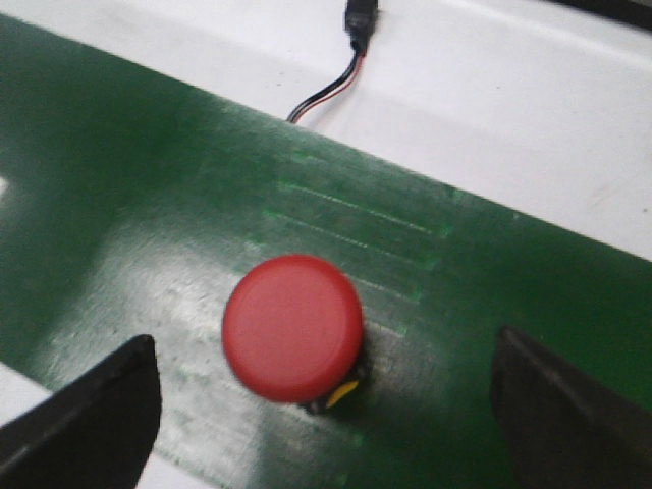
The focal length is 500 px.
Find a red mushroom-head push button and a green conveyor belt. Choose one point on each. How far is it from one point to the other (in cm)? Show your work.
Red mushroom-head push button: at (292, 326), depth ≈ 14.0 cm
Green conveyor belt: at (123, 183), depth ≈ 23.7 cm
Difference across the image ≈ 9.8 cm
Depth difference = 23.7 - 14.0 = 9.7 cm
Straight-line distance = √(difference across the image² + depth difference²) = √(9.8² + 9.7²) = 13.8 cm
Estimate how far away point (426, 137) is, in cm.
30.8
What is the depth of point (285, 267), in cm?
14.7
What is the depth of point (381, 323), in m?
0.205
